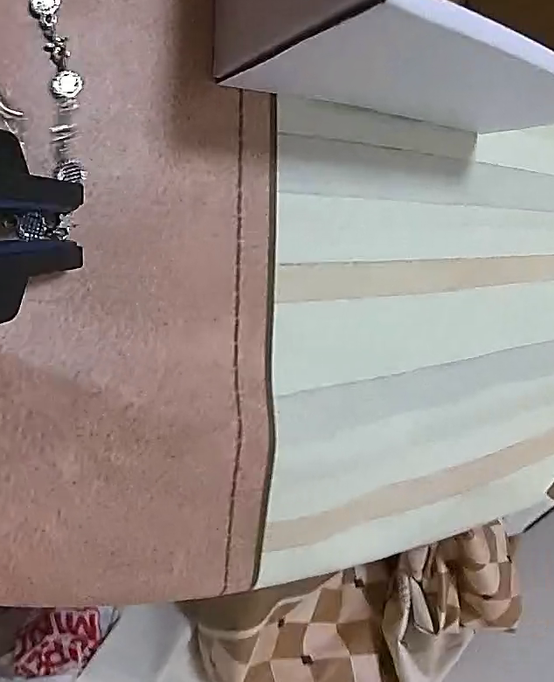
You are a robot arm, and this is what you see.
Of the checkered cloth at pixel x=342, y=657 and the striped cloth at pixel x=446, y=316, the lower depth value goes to the striped cloth.
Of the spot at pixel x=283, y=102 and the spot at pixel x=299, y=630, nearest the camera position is the spot at pixel x=283, y=102.
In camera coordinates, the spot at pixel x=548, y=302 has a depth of 9.3 in.
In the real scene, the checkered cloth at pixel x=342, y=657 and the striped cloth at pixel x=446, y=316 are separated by 20.6 in, point to point.
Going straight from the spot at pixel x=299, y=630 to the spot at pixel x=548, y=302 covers 18.5 in.
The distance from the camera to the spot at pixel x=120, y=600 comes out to 6.1 in.
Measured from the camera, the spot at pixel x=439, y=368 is 8.0 in away.
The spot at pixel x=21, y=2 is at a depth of 4.1 in.
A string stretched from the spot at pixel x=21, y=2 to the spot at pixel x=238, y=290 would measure 3.9 in.
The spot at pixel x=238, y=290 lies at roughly 6.0 in from the camera.
